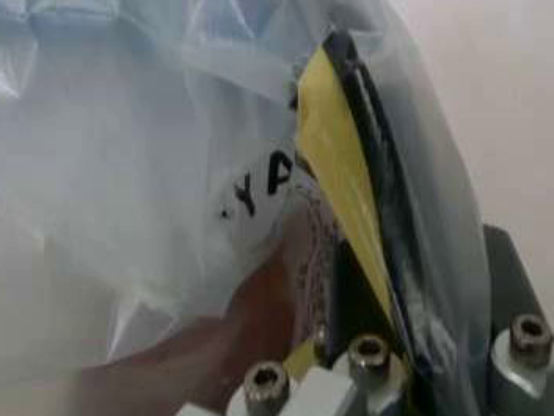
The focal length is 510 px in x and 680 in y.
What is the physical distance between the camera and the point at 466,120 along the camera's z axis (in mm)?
403

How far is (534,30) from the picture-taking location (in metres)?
0.366

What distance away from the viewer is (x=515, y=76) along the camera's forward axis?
380 mm

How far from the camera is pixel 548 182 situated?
406 mm

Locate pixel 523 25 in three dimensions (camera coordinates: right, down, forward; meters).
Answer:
(0.189, -0.105, 0.366)

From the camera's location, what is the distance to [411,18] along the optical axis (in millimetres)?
384

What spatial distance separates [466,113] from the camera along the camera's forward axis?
0.400 meters

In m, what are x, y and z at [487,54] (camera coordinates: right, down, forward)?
(0.165, -0.091, 0.380)

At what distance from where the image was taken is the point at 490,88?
0.389 m

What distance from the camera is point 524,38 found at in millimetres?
369

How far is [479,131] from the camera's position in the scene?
0.403 m
